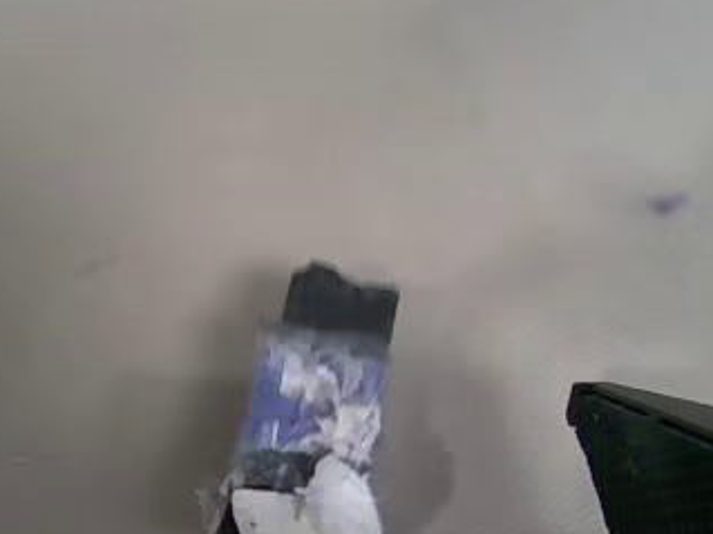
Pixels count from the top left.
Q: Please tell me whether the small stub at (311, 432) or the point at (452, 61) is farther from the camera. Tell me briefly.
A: The point at (452, 61) is deeper.
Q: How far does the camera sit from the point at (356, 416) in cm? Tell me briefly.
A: About 11.2 cm.
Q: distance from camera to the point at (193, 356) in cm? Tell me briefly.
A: 13.3 cm, roughly.
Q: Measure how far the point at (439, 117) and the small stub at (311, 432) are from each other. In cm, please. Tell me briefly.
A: I get 6.5 cm.
